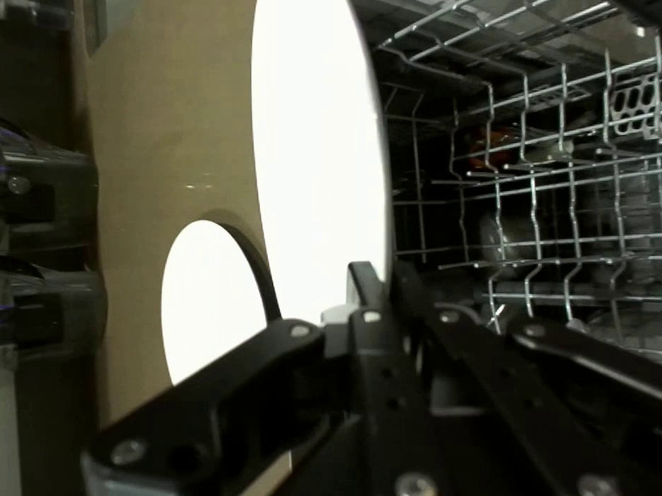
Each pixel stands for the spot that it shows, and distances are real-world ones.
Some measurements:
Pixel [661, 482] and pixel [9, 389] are 94.5 centimeters apart.
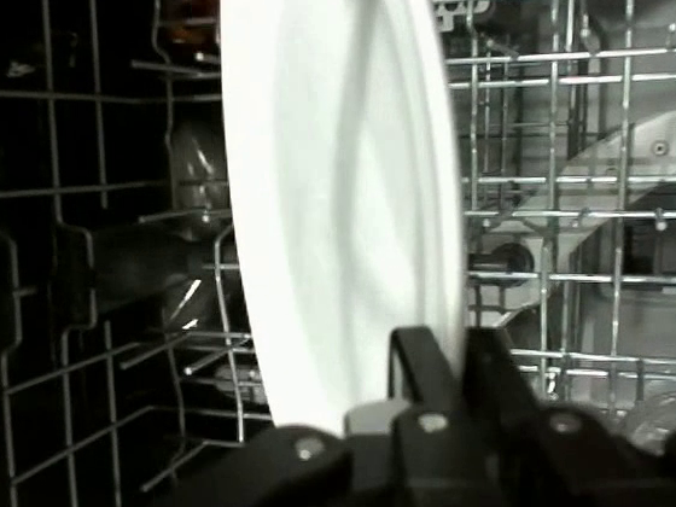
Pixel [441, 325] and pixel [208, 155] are 47.7 centimeters apart.
